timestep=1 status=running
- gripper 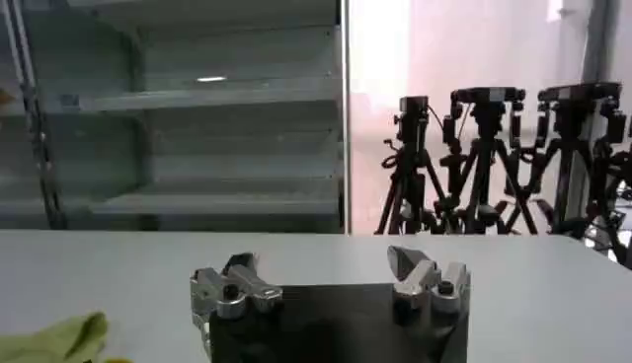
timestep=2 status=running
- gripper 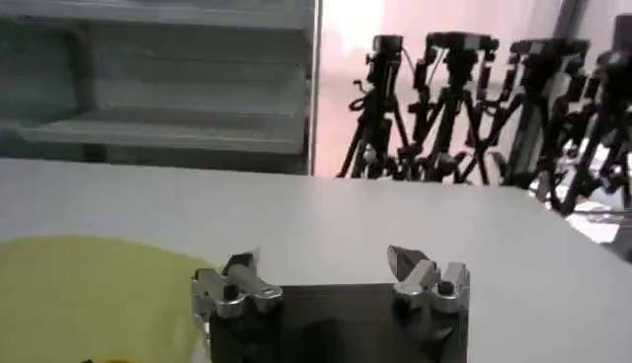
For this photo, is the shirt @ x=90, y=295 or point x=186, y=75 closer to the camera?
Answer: The shirt @ x=90, y=295 is nearer.
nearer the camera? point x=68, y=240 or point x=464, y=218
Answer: Point x=68, y=240 is the nearer one.
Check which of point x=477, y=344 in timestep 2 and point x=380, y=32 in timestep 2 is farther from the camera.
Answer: Farther: point x=380, y=32 in timestep 2
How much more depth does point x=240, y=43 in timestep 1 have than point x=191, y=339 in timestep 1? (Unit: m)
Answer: About 1.04 m.
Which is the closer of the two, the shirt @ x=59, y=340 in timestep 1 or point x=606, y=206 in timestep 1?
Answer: It's the shirt @ x=59, y=340 in timestep 1.
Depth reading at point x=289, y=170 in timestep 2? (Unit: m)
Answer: 1.39 m, roughly.
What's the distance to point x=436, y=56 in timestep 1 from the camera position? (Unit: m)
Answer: It's about 1.45 m away.
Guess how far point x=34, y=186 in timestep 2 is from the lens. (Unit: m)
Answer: 0.49 m or so.
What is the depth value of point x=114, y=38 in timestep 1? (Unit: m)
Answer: 1.30 m from the camera.
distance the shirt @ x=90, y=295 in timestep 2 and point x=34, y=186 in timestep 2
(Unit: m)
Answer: approx 0.32 m
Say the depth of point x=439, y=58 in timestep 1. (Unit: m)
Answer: About 1.46 m.
